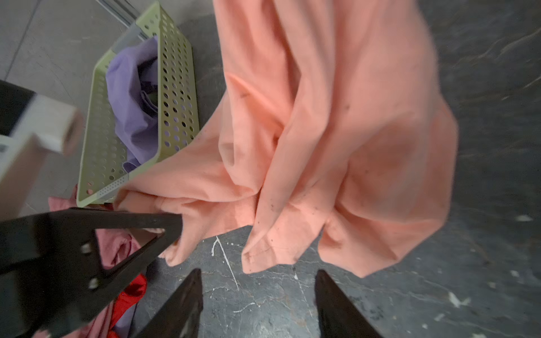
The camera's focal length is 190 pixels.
Q: Of the two, the point at (96, 109) and the point at (192, 305), which one is farther back?
A. the point at (96, 109)
B. the point at (192, 305)
A: A
Q: Of the two, the point at (119, 136) and the point at (84, 73), which one is farther back?
A. the point at (119, 136)
B. the point at (84, 73)
A: B
Q: Of the two, the point at (201, 77) and the point at (275, 263), which one is farther back?
A. the point at (275, 263)
B. the point at (201, 77)
A: B
Q: In this picture, how far from the camera is the point at (74, 97)?
A. 42.7 cm
B. 11.2 cm
C. 21.8 cm
D. 5.7 cm
A: A
Q: Between the point at (201, 77) and the point at (119, 136), what's the distance?
A. 89.4 cm
B. 19.1 cm
C. 41.3 cm
D. 193.5 cm
A: B
